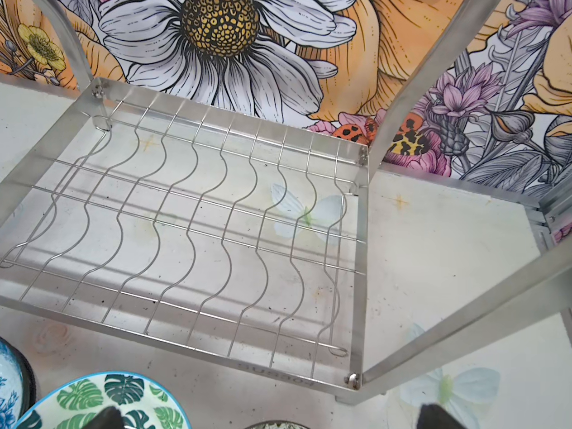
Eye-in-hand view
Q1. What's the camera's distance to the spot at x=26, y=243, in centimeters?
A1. That's 32.3 centimeters.

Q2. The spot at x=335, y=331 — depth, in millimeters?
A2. The camera is 324 millimeters from the spot at x=335, y=331.

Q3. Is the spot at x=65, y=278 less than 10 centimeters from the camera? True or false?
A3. False.

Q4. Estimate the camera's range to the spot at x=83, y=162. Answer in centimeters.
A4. It's roughly 39.9 centimeters from the lens.

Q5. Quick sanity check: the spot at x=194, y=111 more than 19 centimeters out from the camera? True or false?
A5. True.

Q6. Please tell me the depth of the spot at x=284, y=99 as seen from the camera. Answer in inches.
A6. That's 18.8 inches.

